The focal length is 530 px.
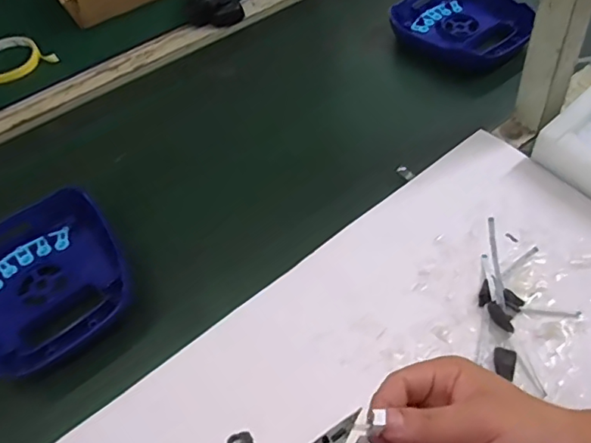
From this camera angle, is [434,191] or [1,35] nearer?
[434,191]

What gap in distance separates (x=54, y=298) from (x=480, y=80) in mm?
545

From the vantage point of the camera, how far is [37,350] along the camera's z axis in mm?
520

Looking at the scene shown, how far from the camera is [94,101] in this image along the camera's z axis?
0.74 metres

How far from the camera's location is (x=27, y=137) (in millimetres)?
717

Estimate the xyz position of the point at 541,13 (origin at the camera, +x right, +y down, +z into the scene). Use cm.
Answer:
(24.3, -20.6, 49.0)

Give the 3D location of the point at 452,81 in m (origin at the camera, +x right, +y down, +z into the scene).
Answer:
(0.214, -0.190, 0.692)

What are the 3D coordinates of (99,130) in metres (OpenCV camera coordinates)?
(-0.234, -0.113, 0.702)

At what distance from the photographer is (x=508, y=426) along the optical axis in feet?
1.01

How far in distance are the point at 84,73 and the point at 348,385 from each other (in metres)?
0.57

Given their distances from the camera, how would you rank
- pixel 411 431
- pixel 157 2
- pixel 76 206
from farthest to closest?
1. pixel 157 2
2. pixel 76 206
3. pixel 411 431

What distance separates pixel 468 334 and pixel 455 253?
0.274ft

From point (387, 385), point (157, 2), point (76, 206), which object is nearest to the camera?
point (387, 385)

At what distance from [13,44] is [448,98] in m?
0.61

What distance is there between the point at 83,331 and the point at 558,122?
512 millimetres

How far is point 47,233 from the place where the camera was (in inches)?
24.36

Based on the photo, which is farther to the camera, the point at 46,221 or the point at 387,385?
the point at 46,221

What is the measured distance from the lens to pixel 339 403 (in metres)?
0.46

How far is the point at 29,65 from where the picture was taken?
0.80 m

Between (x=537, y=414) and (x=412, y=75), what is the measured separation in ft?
1.72

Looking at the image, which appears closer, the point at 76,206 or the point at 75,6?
the point at 76,206

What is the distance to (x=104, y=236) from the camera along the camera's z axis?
22.65 inches

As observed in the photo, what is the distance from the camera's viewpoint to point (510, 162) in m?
0.56
